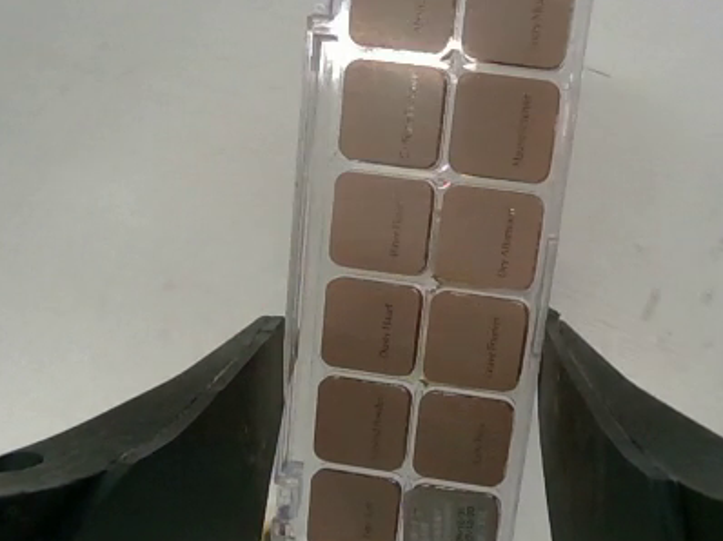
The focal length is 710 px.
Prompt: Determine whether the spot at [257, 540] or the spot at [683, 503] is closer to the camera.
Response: spot at [683, 503]

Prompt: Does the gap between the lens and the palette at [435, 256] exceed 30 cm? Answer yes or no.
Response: no

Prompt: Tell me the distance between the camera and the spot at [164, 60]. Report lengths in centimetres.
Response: 37.2

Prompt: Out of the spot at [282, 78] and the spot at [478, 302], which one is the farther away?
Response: spot at [282, 78]

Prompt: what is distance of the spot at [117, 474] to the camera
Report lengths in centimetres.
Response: 7.4

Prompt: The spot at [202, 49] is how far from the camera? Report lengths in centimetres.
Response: 36.9

